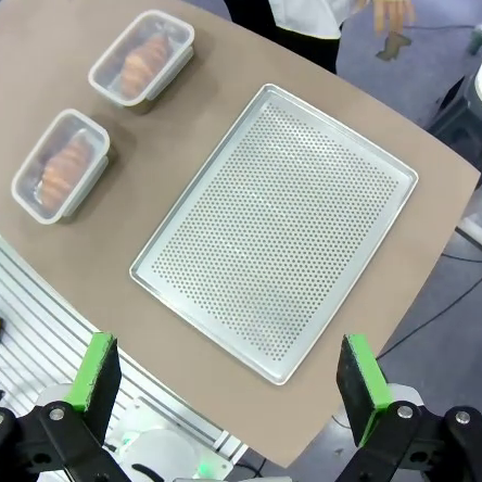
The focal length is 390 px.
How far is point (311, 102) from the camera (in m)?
0.65
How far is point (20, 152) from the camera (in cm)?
71.2
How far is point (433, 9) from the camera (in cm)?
158.7
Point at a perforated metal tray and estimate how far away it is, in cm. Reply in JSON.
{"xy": [258, 253], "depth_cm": 61.7}
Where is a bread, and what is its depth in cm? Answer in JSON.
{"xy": [63, 172], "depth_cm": 65.3}
